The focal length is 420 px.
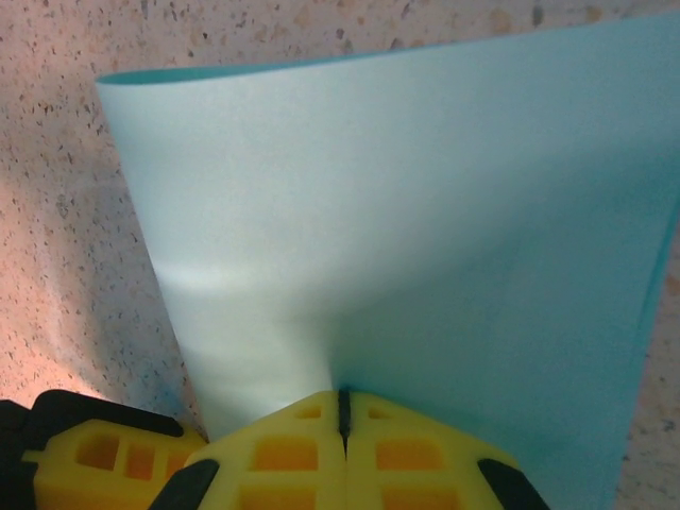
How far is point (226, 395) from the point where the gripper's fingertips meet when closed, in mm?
38

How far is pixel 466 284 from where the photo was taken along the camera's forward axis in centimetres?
7.3

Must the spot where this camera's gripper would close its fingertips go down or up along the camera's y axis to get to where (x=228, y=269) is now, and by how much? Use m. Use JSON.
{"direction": "up", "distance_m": 0.032}

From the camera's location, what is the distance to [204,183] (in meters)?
0.094

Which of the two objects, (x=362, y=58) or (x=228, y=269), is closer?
(x=362, y=58)

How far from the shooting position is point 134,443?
113 mm

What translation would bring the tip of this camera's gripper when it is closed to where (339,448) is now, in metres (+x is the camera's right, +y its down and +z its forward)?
(-0.002, -0.004, -0.027)

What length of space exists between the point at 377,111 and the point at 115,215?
96 millimetres

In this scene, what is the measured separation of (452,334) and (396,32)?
54 millimetres

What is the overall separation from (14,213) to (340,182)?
163mm

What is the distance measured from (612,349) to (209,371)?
9.4cm

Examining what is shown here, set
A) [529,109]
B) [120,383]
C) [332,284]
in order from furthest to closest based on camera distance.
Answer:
[120,383], [332,284], [529,109]

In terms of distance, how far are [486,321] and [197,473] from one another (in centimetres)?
5.2

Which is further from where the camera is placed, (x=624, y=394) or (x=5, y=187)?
(x=5, y=187)

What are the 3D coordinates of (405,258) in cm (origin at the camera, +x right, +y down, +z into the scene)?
(1.2, 0.0, 7.7)

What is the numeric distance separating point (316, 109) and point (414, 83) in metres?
0.019

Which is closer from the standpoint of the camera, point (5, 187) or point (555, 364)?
point (555, 364)

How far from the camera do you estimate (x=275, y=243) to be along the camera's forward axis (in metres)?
0.089

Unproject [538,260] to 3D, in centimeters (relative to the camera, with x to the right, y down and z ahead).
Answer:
(3.2, 0.0, 6.7)

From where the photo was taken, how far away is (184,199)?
98 millimetres

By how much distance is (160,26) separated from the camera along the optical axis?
3.93 inches

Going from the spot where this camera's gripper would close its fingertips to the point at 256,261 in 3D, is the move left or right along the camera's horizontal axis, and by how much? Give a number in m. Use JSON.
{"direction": "left", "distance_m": 0.020}

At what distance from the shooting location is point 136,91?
0.096 meters

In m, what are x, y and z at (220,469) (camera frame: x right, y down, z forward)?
(-0.018, 0.031, 0.061)

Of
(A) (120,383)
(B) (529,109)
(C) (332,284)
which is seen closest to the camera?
(B) (529,109)

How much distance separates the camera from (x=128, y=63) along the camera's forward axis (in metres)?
0.110

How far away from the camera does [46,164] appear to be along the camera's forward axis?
14.6cm
